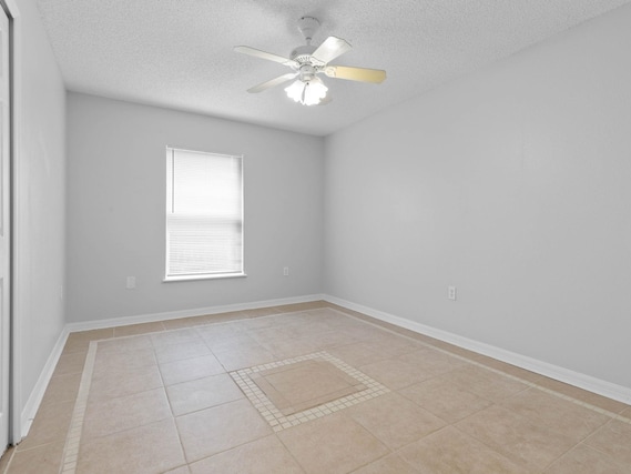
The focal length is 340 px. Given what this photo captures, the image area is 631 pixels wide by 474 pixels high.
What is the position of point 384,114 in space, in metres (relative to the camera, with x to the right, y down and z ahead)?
(0.83, -1.48, 4.12)

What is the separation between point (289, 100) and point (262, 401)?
306 cm

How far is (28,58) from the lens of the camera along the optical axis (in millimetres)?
2034

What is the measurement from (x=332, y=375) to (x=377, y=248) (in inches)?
80.0

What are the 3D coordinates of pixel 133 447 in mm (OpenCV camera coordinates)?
(-930, 1075, 1716)

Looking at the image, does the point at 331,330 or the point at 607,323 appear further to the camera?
the point at 331,330

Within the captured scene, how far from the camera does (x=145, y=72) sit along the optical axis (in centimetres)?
312

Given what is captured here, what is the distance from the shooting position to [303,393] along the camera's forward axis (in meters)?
2.31

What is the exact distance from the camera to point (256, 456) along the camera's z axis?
1.66 m

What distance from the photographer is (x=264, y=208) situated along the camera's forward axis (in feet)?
15.7

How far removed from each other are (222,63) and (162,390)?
266 cm

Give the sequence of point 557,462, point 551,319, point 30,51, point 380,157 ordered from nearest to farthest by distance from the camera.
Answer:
point 557,462 → point 30,51 → point 551,319 → point 380,157

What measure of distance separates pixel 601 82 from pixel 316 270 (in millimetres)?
3835

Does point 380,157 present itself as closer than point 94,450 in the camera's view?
No

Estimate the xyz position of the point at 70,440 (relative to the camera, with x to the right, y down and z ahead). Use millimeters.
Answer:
(-1290, 1067, 1764)

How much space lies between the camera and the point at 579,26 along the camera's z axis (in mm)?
2439

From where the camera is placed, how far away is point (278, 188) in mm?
4906

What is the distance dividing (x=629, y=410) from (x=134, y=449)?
2.89 m

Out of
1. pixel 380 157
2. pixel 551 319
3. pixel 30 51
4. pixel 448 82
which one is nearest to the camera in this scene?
pixel 30 51

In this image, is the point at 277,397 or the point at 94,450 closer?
the point at 94,450

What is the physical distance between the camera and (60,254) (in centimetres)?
318

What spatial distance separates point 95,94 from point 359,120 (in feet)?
10.1

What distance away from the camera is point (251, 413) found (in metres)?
2.06
